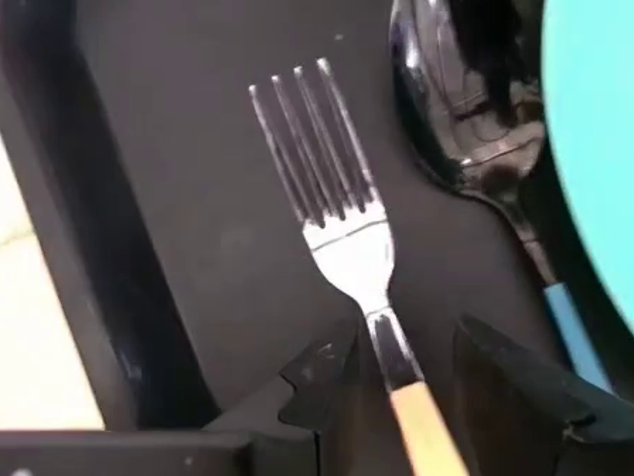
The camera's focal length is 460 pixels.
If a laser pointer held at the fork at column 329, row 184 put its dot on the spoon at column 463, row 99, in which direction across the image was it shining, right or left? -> right
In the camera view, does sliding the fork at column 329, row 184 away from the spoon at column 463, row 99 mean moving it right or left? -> left
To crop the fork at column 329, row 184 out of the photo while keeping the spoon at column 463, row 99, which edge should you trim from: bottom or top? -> bottom
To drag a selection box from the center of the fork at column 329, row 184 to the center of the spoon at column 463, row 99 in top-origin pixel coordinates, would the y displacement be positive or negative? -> negative
